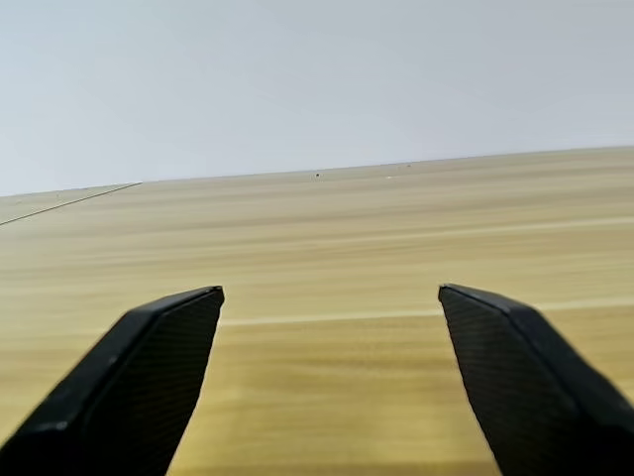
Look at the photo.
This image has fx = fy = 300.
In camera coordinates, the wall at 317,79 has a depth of 472 mm.
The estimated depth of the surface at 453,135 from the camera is 499 mm.
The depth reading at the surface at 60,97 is 492 mm.
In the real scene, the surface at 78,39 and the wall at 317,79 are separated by 373 mm, point to point.
